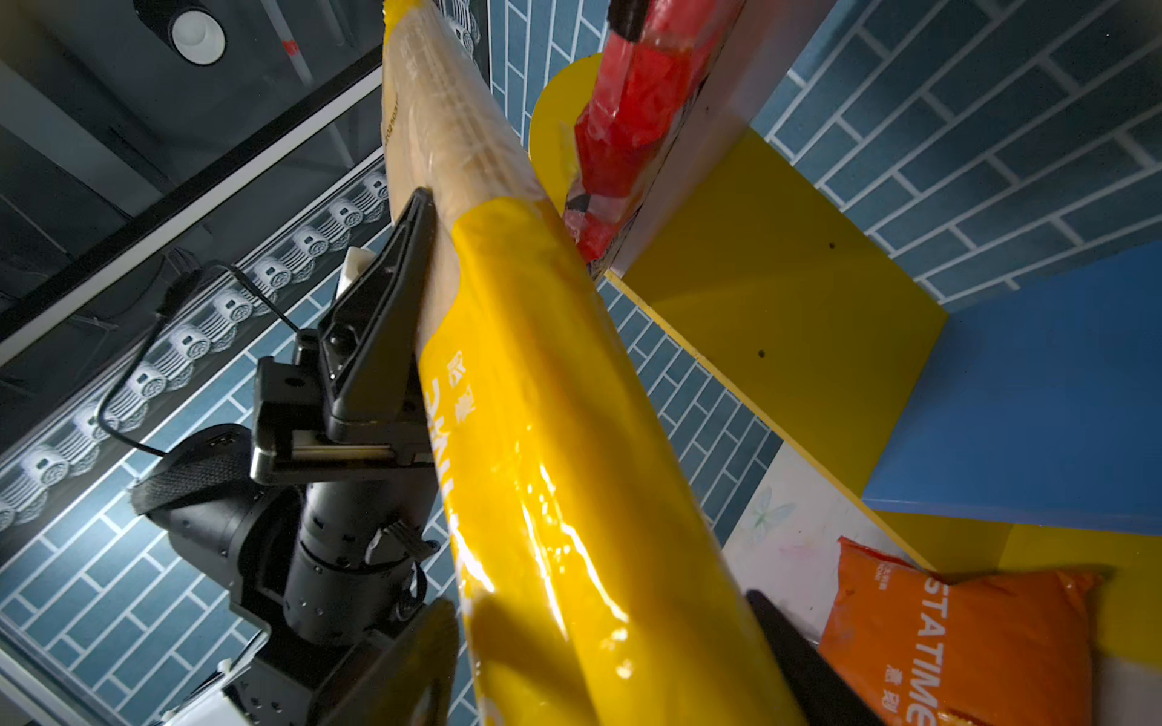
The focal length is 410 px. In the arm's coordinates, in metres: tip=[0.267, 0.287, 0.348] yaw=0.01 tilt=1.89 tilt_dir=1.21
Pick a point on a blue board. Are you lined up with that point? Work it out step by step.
Blue board: at (1026, 437)
Spot straight below the gripper: (586, 613)
Offset right in the picture ≈ 0.197 m
Offset up in the picture ≈ 0.151 m
Picture right, in the arm's axes = (cos(yaw), sin(yaw)) = (cos(0.01), sin(0.01)) = (1.000, 0.010)
Picture up, in the arm's axes = (-sin(yaw), cos(yaw)) = (-0.010, 1.000)
Move = offset right × picture right + offset up × picture up = 0.197 × (1.000, 0.010) + 0.151 × (-0.010, 1.000) = (0.195, 0.153) m
Goal = tip + move = (0.267, 0.287) + (0.195, 0.153) = (0.462, 0.440) m
Length of the move = √(0.195² + 0.153²) = 0.248 m
Lined up (within 0.02 m)? 0.248 ≥ 0.02, so no
